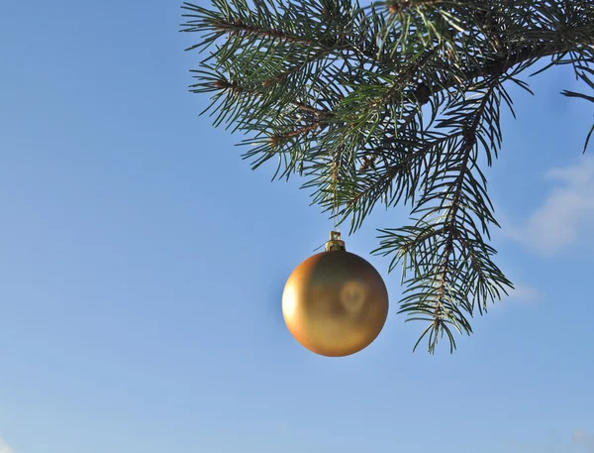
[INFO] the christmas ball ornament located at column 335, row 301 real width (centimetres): 5.9
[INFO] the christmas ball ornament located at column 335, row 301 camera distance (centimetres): 58.2
